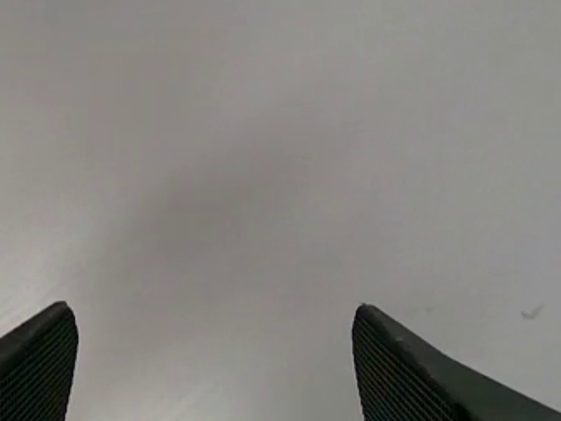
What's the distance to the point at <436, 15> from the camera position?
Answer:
Around 36.8 centimetres.
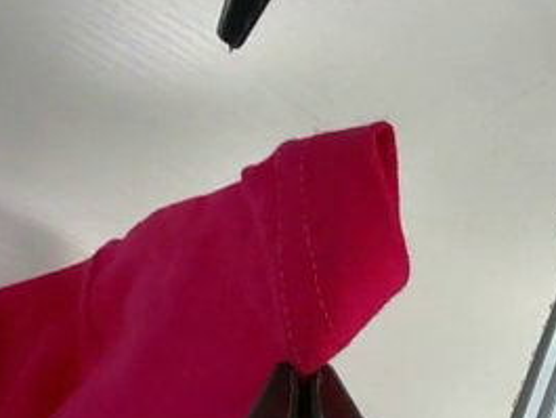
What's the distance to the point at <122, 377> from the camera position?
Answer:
Around 19.8 centimetres.
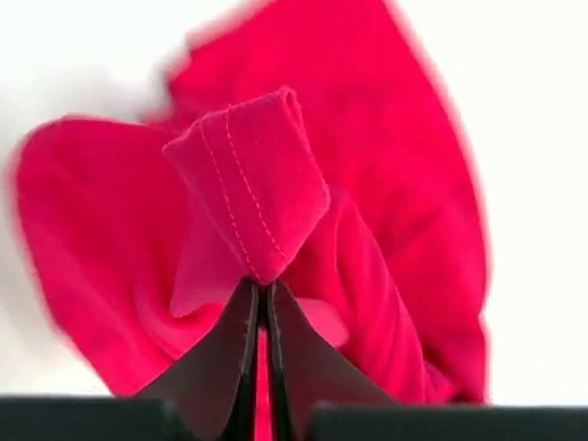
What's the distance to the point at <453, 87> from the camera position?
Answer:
Around 47.1 centimetres.
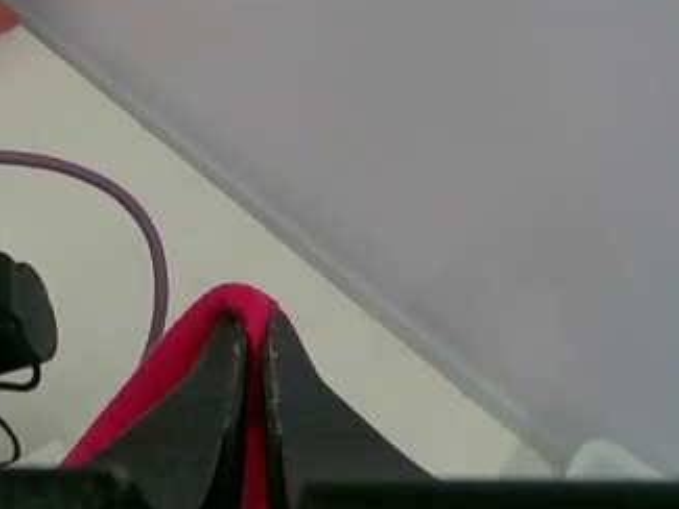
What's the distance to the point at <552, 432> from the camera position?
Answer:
Around 85.8 centimetres.
